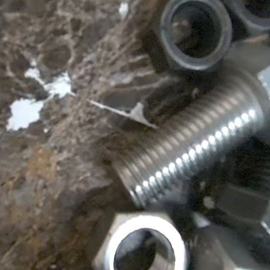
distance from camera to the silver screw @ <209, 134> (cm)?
It's roughly 9.7 centimeters from the lens.
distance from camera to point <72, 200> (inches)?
Point <72, 200> sits about 4.0 inches away.
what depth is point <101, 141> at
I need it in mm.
That's 105 millimeters.
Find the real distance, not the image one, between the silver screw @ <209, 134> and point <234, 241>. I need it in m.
roughly 0.026 meters
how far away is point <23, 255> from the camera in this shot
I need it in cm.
That's 9.8 centimeters.
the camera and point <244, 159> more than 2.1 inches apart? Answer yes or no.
Yes.
